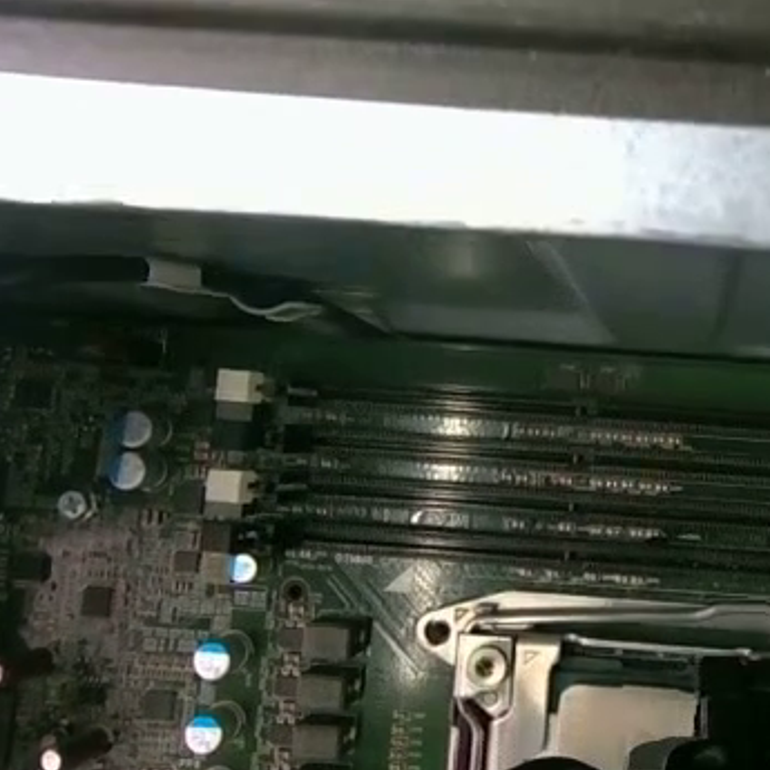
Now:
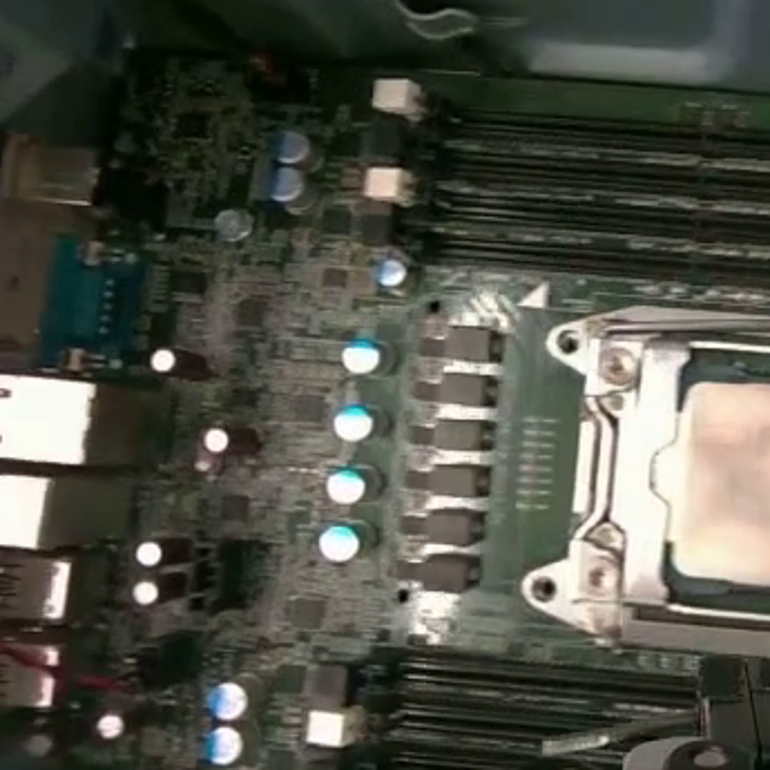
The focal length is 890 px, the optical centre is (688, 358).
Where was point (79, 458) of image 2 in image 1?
out of view
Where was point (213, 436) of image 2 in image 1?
[46, 757]
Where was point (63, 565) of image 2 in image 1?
out of view
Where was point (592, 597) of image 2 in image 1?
out of view
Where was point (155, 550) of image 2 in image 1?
out of view
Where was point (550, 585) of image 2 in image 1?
out of view
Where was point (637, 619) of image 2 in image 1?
out of view
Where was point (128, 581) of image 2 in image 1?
out of view
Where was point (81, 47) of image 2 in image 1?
out of view
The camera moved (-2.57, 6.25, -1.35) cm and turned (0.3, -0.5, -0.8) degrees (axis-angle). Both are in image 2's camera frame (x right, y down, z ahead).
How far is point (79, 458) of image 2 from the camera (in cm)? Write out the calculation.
Match in image 1: out of view, so can't triangulate
Estimated depth ~ 17.3 cm
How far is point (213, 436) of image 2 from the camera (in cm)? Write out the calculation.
Match in image 1: (46, 757)
Lens distortion: too large to triangulate
Estimated depth ~ 19.0 cm
